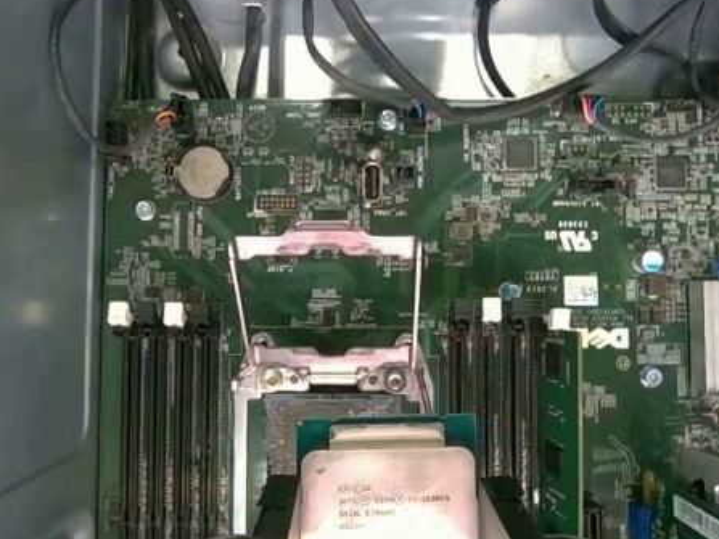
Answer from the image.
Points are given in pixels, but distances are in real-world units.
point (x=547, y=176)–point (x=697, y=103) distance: 6.5 cm
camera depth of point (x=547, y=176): 24.7 cm
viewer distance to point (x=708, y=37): 25.1 cm
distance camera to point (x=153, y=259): 24.8 cm
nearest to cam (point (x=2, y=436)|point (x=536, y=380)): point (x=2, y=436)
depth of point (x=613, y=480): 24.2 cm
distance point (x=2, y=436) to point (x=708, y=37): 28.9 cm
